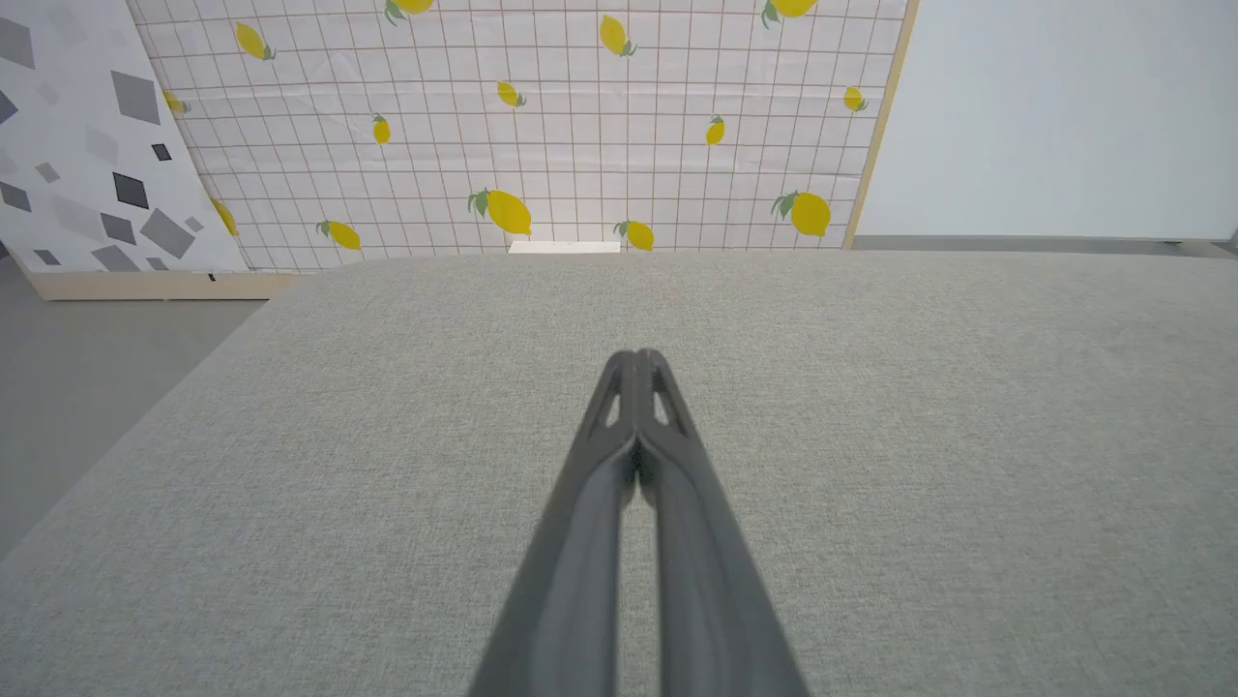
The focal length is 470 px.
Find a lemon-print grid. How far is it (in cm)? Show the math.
Position in the image: (595, 153)
Endpoints: (185, 136), (870, 136)
Size in the image = 870 - 185 = 685 px
Physical size ~ 125.0 cm
Depth = focal length * physical size / size in the image = 470 * 125.0 / 685 = 85.8 cm
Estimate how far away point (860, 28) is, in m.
0.747
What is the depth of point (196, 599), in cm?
18.6
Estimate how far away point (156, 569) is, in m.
0.197
